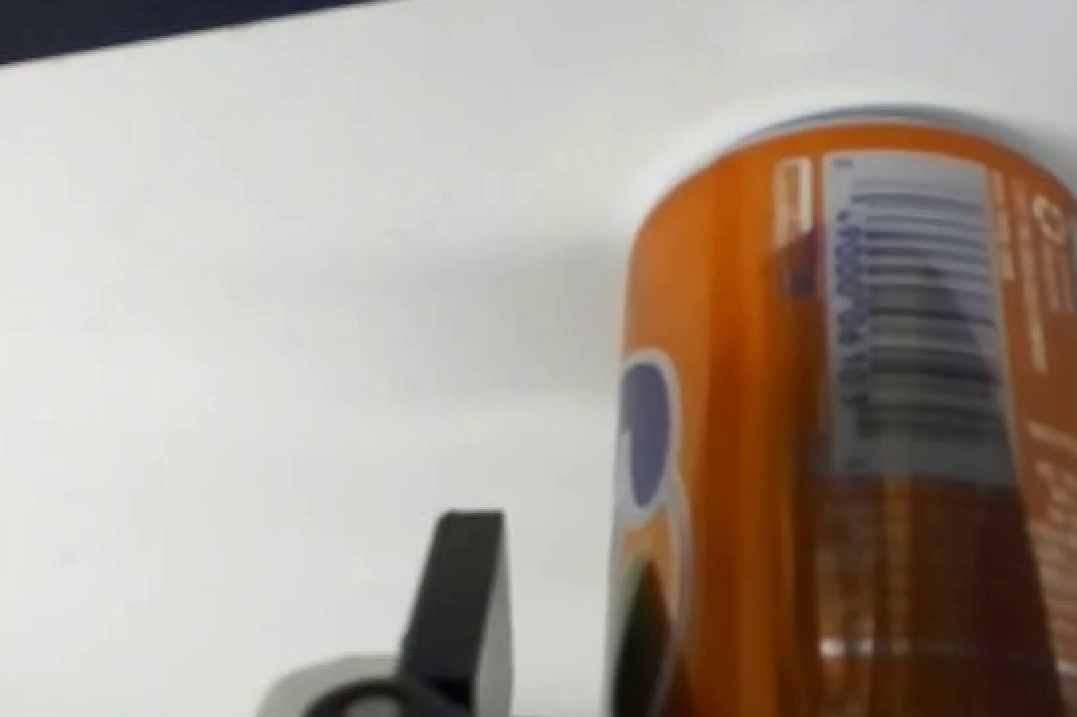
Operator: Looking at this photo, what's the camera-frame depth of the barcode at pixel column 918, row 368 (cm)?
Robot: 14.4 cm
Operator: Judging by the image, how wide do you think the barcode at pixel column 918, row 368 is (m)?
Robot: 0.018 m
